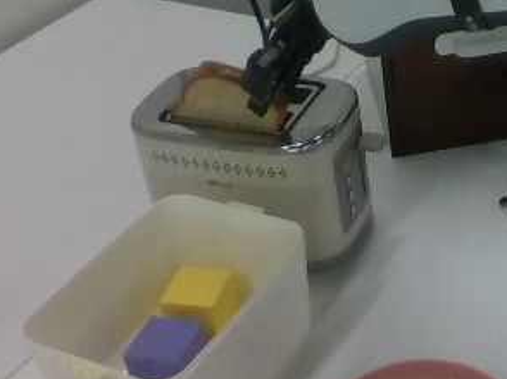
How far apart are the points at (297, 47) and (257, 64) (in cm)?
4.9
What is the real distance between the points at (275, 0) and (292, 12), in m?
0.026
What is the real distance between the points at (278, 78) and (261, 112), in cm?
5.8
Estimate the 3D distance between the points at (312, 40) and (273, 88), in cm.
8.0
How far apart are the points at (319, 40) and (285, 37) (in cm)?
3.2
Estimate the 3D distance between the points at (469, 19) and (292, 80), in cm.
38.7
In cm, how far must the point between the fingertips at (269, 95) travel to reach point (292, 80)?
2.9
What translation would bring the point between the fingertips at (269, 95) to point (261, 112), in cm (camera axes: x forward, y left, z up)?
-2.5, 0.6, -1.8
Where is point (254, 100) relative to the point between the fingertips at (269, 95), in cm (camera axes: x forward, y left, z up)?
-4.1, 1.0, -0.6
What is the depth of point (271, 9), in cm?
98.9
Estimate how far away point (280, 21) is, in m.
0.982
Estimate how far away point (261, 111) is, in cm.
107.3
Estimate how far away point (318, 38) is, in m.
0.987
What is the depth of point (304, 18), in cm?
96.6
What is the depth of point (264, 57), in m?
0.989
